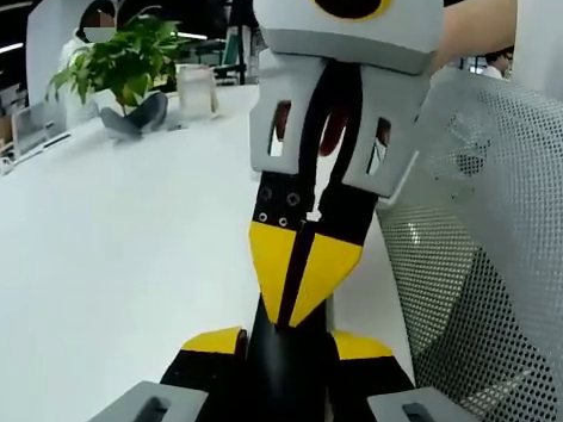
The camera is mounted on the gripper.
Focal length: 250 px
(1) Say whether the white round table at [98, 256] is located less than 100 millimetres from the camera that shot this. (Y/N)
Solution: N
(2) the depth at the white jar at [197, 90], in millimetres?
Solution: 519 millimetres
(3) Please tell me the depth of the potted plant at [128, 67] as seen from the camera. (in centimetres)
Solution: 43.5 centimetres
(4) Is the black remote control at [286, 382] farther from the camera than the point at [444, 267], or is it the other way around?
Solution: The point at [444, 267]
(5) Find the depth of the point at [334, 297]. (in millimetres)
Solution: 152 millimetres
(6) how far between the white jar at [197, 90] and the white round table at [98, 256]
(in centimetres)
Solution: 47.3 centimetres
